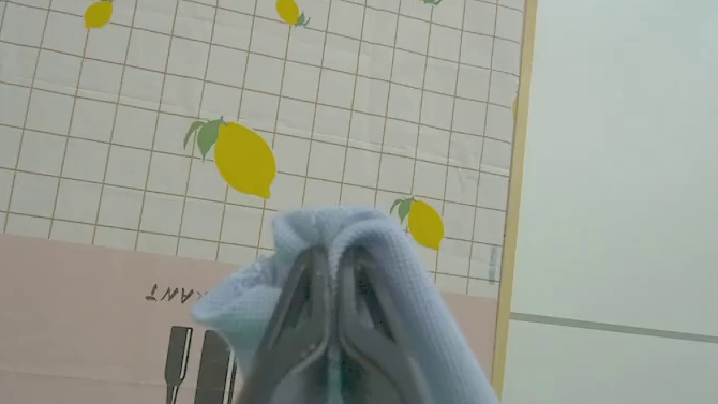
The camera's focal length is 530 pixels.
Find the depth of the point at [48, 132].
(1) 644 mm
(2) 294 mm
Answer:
(1)
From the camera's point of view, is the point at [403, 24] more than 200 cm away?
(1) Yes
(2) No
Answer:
(2)
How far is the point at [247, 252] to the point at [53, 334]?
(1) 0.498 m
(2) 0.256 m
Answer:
(2)
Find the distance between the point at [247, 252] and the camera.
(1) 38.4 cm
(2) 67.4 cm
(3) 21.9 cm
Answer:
(2)
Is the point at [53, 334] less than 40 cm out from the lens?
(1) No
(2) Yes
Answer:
(1)
